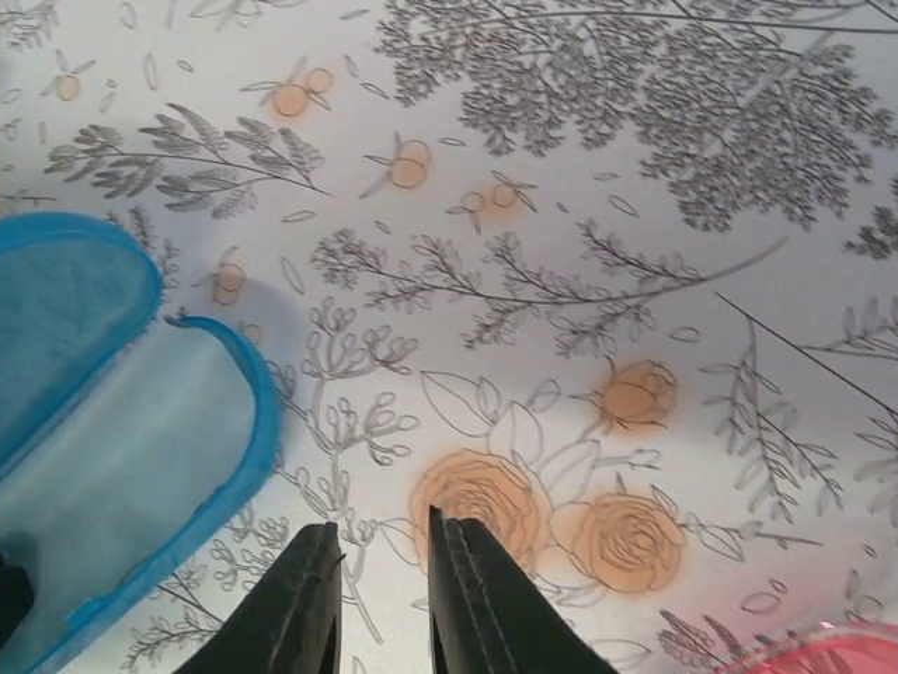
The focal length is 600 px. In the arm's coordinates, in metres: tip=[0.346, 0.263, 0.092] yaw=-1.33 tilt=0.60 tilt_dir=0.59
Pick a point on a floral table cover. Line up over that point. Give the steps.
Floral table cover: pixel (573, 228)
Spot straight below the gripper: (465, 491)
Gap right in the image ≈ 0.033 m
Gap up in the image ≈ 0.074 m
Image right, in the arm's axes = (cos(yaw), sin(yaw)) = (cos(-1.33), sin(-1.33)) = (0.238, -0.971)
Image up, in the arm's axes = (-sin(yaw), cos(yaw)) = (0.971, 0.238)
Move = gap right · image right + gap up · image up = 0.033 · (0.238, -0.971) + 0.074 · (0.971, 0.238) = (0.080, -0.014) m
Target = tip + move = (0.346, 0.263) + (0.080, -0.014) = (0.426, 0.249) m
Length of the move = √(0.080² + (-0.014)²) = 0.081 m
Lined up to begin with (within 0.02 m)? 0.081 ≥ 0.02, so no
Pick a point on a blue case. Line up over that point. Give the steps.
Blue case: pixel (37, 441)
Spot straight below the gripper: (465, 491)
Gap right in the image ≈ -0.133 m
Gap up in the image ≈ 0.013 m
Image right, in the arm's axes = (cos(yaw), sin(yaw)) = (cos(-1.33), sin(-1.33)) = (0.238, -0.971)
Image up, in the arm's axes = (-sin(yaw), cos(yaw)) = (0.971, 0.238)
Move = gap right · image right + gap up · image up = -0.133 · (0.238, -0.971) + 0.013 · (0.971, 0.238) = (-0.019, 0.132) m
Target = tip + move = (0.346, 0.263) + (-0.019, 0.132) = (0.327, 0.395) m
Length of the move = √((-0.019)² + 0.132²) = 0.133 m
Lined up to begin with (within 0.02 m)? 0.133 ≥ 0.02, so no
